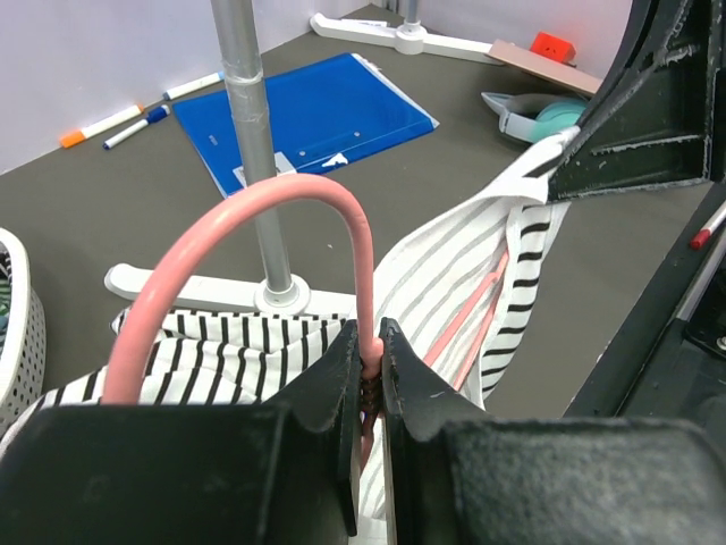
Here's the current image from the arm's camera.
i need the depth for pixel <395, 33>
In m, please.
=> It's 0.780 m away.
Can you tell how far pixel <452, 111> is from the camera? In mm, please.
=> It's 684 mm away.
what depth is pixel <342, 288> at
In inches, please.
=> Looks like 19.1 in.
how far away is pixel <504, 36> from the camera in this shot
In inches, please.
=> 32.3 in.
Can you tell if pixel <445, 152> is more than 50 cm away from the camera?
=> yes
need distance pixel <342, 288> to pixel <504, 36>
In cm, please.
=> ~63.5 cm
